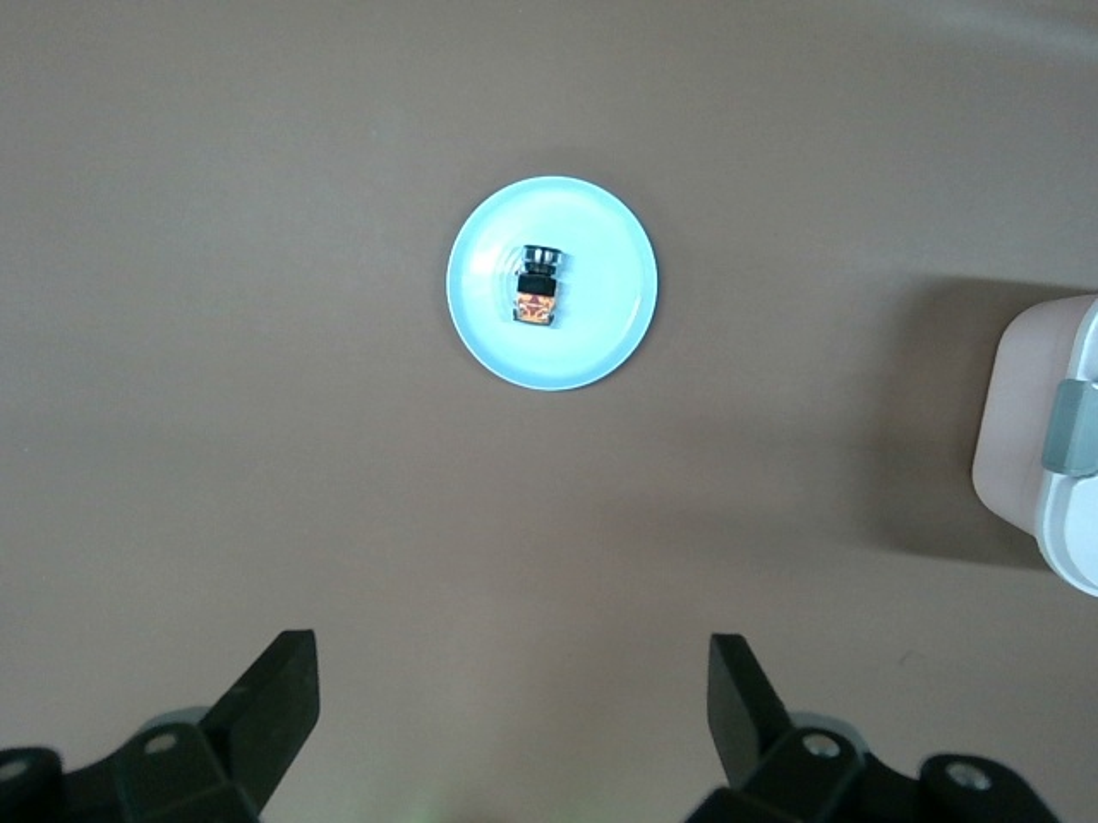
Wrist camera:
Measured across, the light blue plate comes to 18.7 cm.
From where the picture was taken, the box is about 45.6 cm away.
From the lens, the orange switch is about 57.4 cm away.
